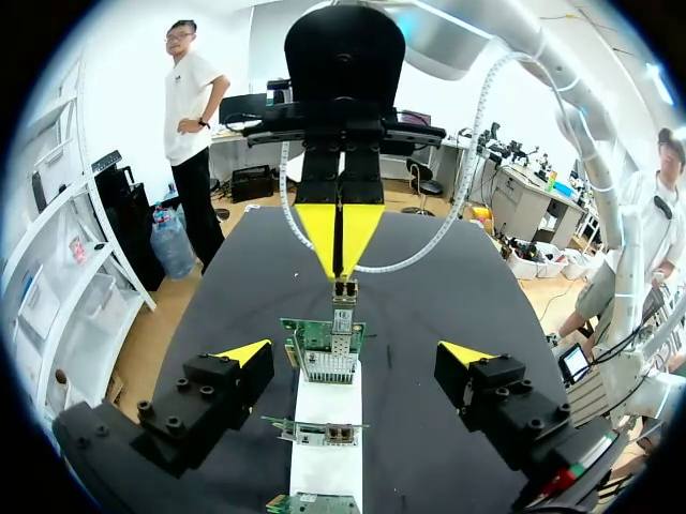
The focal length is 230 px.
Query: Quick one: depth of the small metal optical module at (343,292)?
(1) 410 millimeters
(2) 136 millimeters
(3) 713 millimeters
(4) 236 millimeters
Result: (2) 136 millimeters
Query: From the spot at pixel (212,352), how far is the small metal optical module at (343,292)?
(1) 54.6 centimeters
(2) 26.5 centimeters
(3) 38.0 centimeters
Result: (2) 26.5 centimeters
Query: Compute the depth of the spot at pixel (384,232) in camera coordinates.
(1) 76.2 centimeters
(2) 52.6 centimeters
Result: (2) 52.6 centimeters
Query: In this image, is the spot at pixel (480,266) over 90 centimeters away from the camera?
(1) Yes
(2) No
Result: (2) No
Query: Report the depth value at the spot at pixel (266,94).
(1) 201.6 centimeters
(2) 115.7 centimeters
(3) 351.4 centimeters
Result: (1) 201.6 centimeters
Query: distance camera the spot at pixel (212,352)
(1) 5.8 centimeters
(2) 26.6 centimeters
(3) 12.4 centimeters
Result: (2) 26.6 centimeters
